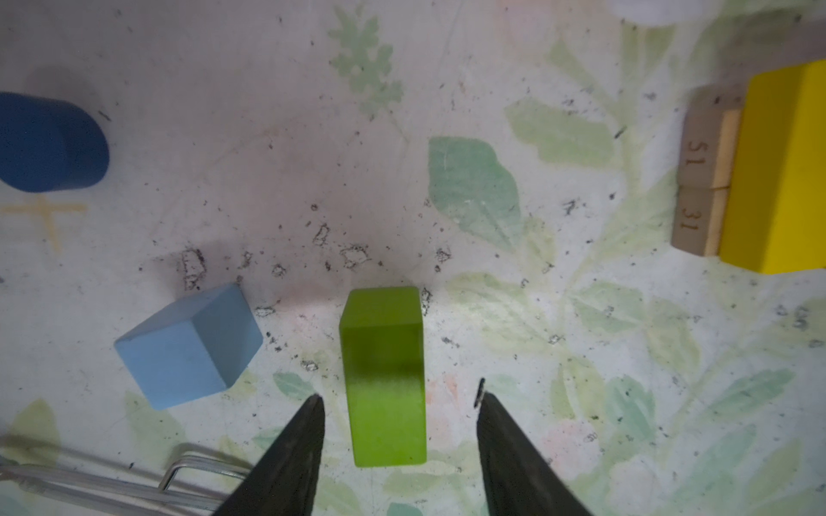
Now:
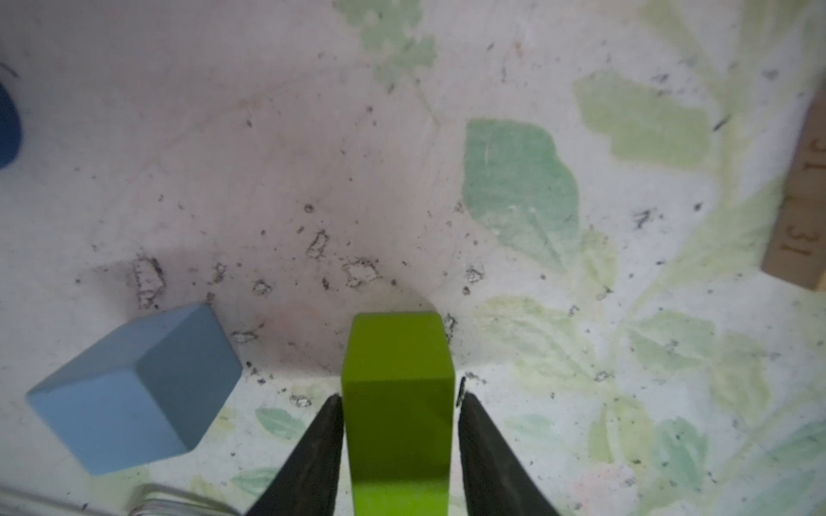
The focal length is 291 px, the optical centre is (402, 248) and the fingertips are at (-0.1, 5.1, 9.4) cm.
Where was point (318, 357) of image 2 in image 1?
[323, 326]
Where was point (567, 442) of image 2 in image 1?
[532, 400]
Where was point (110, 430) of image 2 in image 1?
[171, 371]
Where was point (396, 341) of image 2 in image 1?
[381, 304]
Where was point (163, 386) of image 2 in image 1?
[209, 337]
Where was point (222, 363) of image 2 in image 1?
[249, 331]
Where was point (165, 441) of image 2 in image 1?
[209, 378]
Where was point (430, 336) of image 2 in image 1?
[409, 300]
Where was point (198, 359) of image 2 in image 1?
[232, 323]
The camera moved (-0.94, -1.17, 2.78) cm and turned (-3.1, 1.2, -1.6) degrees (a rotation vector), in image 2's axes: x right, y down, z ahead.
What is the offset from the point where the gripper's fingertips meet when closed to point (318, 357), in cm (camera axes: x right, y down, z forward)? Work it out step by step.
In image 1: (323, 326)
Lens distortion: small
Without the rotation = (323, 326) rotated by (3.1, -1.2, 1.6) degrees = (316, 307)
Shift in y = 307 - 357 = -50 px
Pixels from centre = 307 - 248 = 59 px
Depth = (focal length * move down - pixels from centre * move ahead) / shift = (291 * (-1.17) - 59 * 2.78) / (-50) = (-340.47 - 164.02) / (-50) = -504.49 / (-50) = 10.1 cm
Right of the camera: about -2.9 cm
Down from the camera: about 3.5 cm
From the fingertips = (right, down, depth) - fingertips = (-2.9, 3.5, 10.1) - (-0.1, 5.1, 9.4) = (-2.8, -1.6, 0.7) cm
Is that point where the fingertips would close? maybe
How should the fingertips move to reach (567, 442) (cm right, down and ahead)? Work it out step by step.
In image 1: (532, 400)
Lens distortion: small
Without the rotation = (532, 400) rotated by (3.1, -1.2, 1.6) degrees = (518, 383)
Shift in y = 383 - 442 = -59 px
Pixels from centre = 383 - 248 = 135 px
Depth = (focal length * move down - pixels from centre * move ahead) / shift = (291 * (-1.17) - 135 * 2.78) / (-59) = (-340.47 - 375.3) / (-59) = -715.77 / (-59) = 12.1 cm
Right of the camera: about 6.9 cm
Down from the camera: about 7.6 cm
From the fingertips = (right, down, depth) - fingertips = (6.9, 7.6, 12.1) - (-0.1, 5.1, 9.4) = (7.0, 2.5, 2.7) cm
Is that point where the fingertips would close? no
